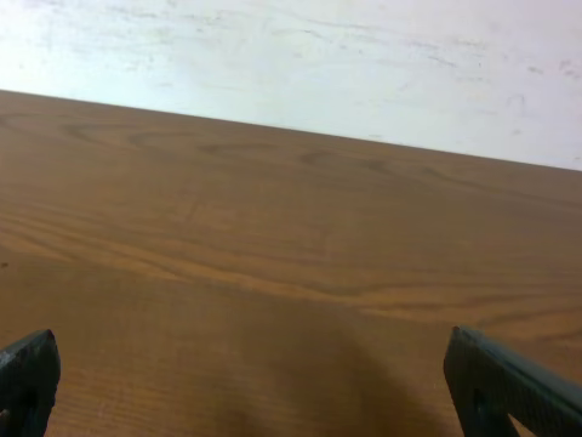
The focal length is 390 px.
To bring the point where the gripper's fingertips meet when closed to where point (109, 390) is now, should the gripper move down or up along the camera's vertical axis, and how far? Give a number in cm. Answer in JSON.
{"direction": "down", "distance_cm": 7.5}

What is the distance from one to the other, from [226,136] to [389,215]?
0.843 ft

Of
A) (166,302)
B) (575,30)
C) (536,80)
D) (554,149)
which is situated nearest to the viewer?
(166,302)

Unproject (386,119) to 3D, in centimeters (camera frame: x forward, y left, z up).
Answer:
(59.7, -13.8, 14.6)

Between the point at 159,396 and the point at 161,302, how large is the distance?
7.8 centimetres

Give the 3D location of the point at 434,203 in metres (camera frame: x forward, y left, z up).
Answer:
(0.490, -0.170, 0.018)

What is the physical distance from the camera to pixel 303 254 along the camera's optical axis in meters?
0.378

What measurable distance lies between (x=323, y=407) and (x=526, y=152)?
1.741 feet

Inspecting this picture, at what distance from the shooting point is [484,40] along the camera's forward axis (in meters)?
0.528

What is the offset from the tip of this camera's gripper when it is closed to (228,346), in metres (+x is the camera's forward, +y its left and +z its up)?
(0.186, 0.035, -0.058)

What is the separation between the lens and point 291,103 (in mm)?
590

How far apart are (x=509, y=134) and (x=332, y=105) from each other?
0.843ft

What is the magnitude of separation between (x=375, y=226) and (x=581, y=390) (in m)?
0.366

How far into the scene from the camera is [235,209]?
1.381 feet

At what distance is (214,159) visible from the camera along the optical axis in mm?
503

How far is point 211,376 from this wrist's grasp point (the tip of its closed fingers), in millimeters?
185

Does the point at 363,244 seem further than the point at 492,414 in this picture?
Yes

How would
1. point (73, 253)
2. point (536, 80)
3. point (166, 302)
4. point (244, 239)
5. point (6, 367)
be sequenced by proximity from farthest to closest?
point (536, 80) → point (244, 239) → point (73, 253) → point (166, 302) → point (6, 367)

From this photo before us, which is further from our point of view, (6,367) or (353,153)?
(353,153)

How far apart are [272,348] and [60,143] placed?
0.395m

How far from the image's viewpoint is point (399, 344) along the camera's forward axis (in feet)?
1.015

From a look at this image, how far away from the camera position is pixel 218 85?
57.9cm

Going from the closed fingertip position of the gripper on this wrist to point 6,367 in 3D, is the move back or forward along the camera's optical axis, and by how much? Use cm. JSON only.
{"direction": "back", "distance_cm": 2.4}

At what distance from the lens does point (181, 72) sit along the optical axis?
57.1cm

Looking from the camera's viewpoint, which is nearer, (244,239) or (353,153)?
(244,239)

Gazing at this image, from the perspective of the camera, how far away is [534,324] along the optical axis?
0.349m

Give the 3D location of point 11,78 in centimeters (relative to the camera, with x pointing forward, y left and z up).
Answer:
(58.7, 45.2, 22.8)
